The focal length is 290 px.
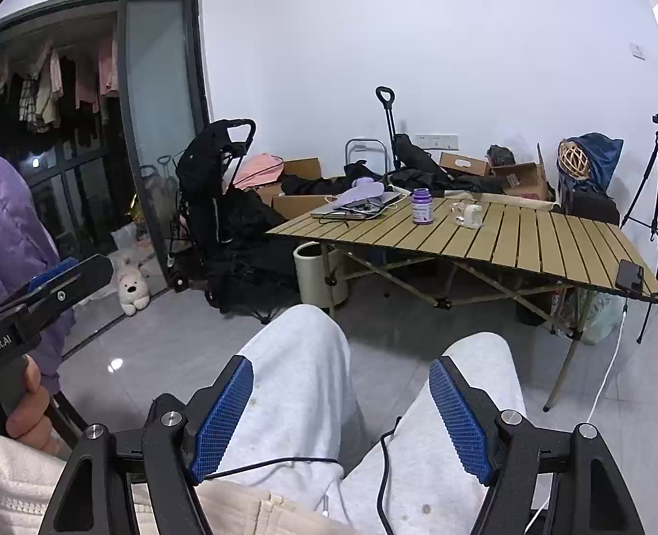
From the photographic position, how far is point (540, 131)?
3.608 ft

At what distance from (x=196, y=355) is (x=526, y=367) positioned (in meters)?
1.347

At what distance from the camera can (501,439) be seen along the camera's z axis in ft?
0.210

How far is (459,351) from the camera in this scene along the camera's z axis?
356 mm

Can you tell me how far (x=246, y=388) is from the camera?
0.343 feet

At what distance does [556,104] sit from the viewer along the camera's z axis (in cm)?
97.9

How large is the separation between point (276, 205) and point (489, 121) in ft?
4.087

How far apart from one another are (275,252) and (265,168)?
87.0 centimetres

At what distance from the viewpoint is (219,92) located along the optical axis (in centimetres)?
181.6

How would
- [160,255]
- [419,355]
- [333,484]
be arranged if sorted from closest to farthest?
[333,484]
[419,355]
[160,255]

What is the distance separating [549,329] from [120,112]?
265.0 cm

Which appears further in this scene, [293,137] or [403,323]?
[293,137]

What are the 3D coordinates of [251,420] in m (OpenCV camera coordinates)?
(-0.088, 0.168, 0.286)

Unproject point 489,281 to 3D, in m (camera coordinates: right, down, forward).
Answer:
(0.397, 0.031, 0.647)

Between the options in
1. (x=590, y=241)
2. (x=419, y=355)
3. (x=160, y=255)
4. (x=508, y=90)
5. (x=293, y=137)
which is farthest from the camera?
(x=293, y=137)

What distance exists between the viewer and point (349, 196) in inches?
41.94

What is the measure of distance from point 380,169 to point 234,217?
3.119 feet

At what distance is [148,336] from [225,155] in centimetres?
105.9

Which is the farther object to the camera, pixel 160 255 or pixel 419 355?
pixel 160 255

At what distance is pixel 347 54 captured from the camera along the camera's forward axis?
1.507 metres

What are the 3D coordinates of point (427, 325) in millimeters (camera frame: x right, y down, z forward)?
(410, 238, 1155)

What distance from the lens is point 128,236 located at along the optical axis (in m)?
2.799

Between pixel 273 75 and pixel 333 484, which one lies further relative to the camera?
pixel 273 75
